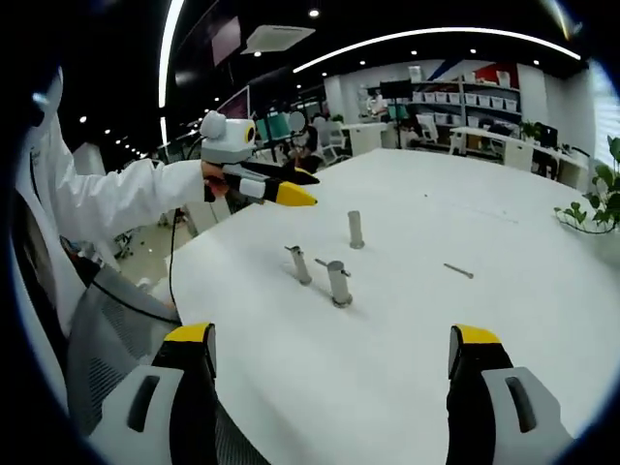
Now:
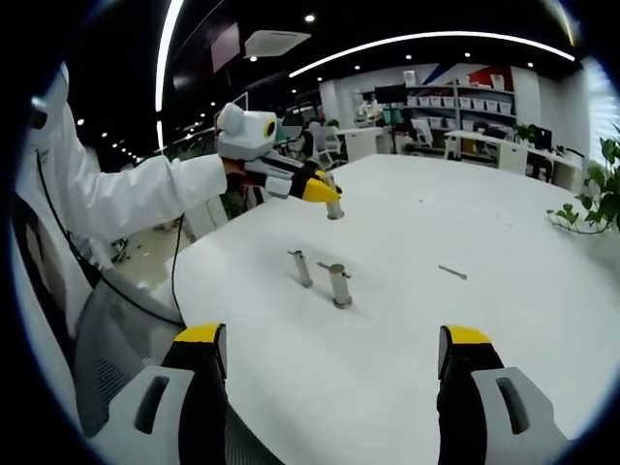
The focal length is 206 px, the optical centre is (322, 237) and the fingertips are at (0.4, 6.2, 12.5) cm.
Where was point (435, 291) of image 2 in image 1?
[439, 290]
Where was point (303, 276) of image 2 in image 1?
[301, 273]
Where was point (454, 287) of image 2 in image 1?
[460, 285]
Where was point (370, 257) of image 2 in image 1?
[372, 254]
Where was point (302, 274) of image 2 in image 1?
[300, 271]
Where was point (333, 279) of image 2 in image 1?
[332, 277]
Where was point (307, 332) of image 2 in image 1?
[304, 332]
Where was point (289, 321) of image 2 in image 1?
[285, 319]
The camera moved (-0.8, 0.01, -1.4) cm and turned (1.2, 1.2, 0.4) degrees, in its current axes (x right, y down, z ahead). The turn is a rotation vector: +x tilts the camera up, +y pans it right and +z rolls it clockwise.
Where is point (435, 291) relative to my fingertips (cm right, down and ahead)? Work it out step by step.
Same point in image 1: (439, 290)
Lens distortion: too large to triangulate
Depth ≈ 25.8 cm
Right of the camera ≈ 16.2 cm
Down from the camera ≈ 7.8 cm
From the fingertips = (right, down, depth) − fingertips = (16.2, 7.8, 25.8) − (0.4, 6.2, 12.5) = (15.8, 1.6, 13.3) cm
Between the fingers? no
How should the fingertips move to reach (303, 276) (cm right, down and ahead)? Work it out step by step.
Same point in image 1: (301, 273)
Lens distortion: small
With the camera's turn undone = (301, 273) rotated by (-1.2, -1.2, -0.4) degrees = (297, 278)
Disparity in x = 297 − 303 = -6 px, too small to triangulate
Depth ≈ 31.1 cm
Right of the camera = (x − centre x) × depth / focal length = (303 − 322) × 31.1 / 206 = -2.9 cm
Down from the camera = (y − centre y) × depth / focal length = (276 − 237) × 31.1 / 206 = 5.9 cm
From the fingertips = (right, down, depth) − fingertips = (-2.9, 5.9, 31.1) − (0.4, 6.2, 12.5) = (-3.3, -0.3, 18.6) cm
Between the fingers? no
